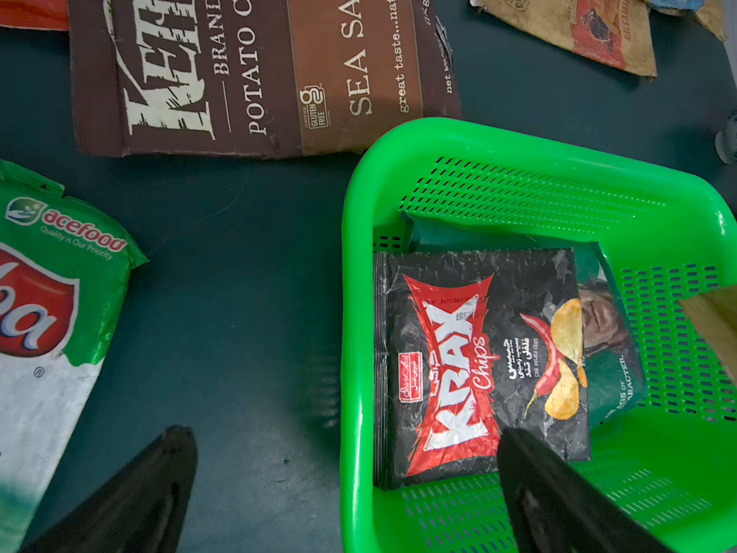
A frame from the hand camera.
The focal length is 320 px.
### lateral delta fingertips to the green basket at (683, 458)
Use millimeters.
296 mm to the right

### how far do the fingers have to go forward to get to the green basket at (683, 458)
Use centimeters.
11.8 cm

